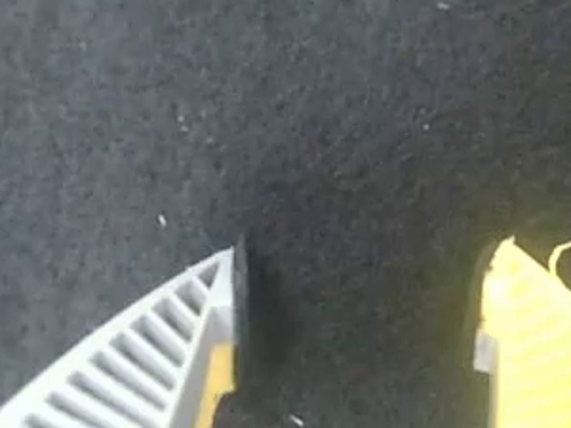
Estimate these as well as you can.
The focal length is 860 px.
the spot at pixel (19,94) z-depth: 4 in
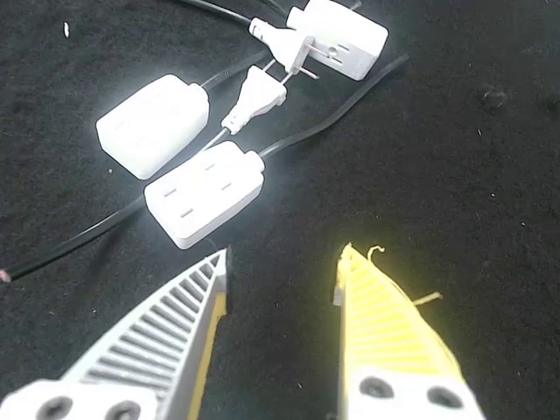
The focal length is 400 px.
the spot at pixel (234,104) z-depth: 9 in
